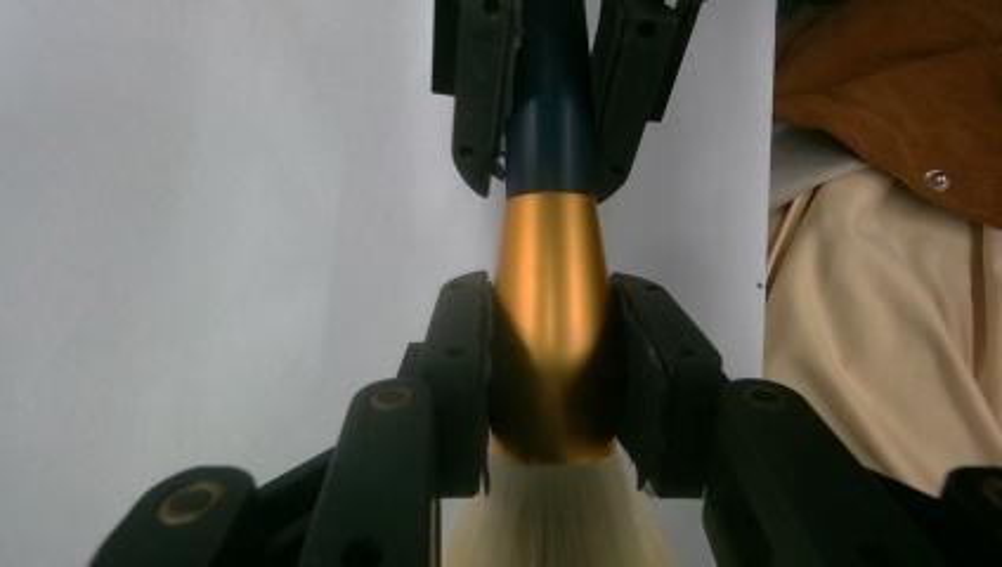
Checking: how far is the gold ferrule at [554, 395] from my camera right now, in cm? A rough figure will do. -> 7 cm.
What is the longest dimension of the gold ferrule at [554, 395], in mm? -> Maybe 39 mm.
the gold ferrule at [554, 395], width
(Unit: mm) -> My estimate is 17 mm.
